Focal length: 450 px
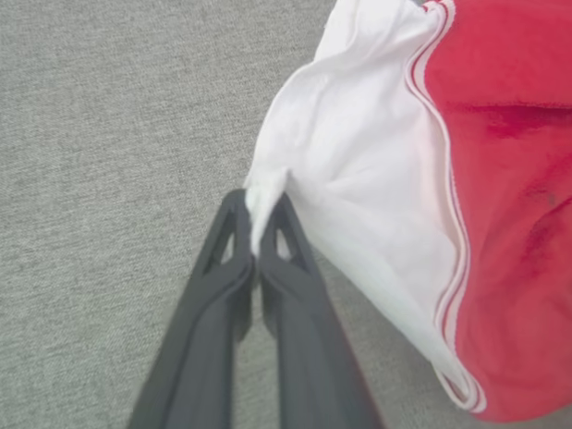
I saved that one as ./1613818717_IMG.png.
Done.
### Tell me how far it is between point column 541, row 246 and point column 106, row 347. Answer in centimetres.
18.3 centimetres

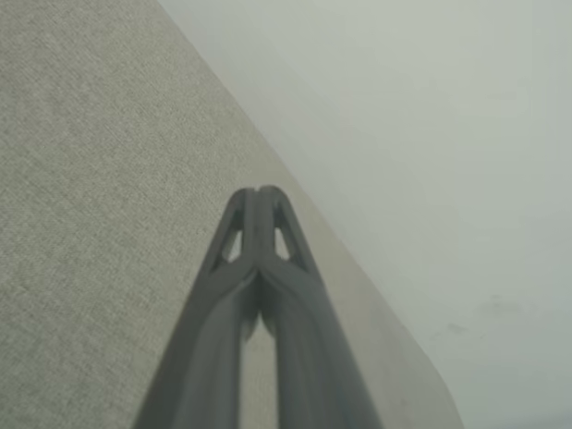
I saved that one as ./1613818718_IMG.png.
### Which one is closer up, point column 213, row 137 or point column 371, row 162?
point column 213, row 137

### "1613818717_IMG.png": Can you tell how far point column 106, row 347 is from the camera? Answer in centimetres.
17.2 centimetres

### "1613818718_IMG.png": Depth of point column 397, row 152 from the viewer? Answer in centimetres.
68.8 centimetres

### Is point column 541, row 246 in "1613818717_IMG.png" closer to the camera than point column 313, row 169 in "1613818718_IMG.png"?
yes

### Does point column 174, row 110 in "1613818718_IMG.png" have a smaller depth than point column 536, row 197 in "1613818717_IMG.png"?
no

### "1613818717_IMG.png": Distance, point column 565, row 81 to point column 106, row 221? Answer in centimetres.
22.0 centimetres

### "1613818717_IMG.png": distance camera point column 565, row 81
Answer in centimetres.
21.3 centimetres

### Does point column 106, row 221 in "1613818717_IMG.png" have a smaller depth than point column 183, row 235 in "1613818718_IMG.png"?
yes

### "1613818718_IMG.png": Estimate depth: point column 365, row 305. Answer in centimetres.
48.8 centimetres

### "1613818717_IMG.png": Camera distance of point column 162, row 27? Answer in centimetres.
21.5 centimetres

